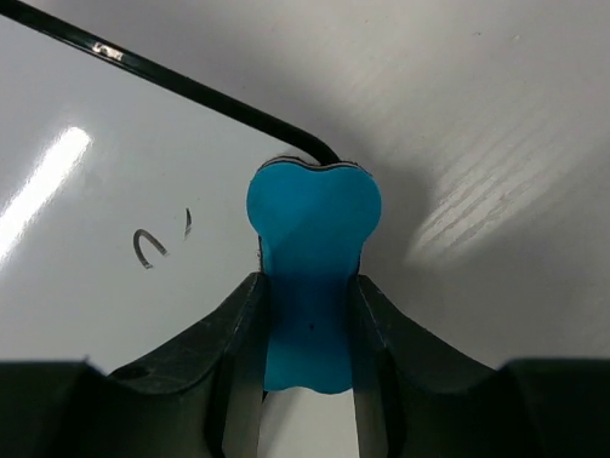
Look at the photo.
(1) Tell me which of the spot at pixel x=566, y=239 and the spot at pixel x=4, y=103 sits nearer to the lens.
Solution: The spot at pixel x=566, y=239, it seems.
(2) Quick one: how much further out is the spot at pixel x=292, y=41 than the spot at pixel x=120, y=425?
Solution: Depth difference is 13.0cm.
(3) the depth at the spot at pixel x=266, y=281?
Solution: 13.9cm or so.
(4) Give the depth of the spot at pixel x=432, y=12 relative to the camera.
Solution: Looks like 15.0cm.
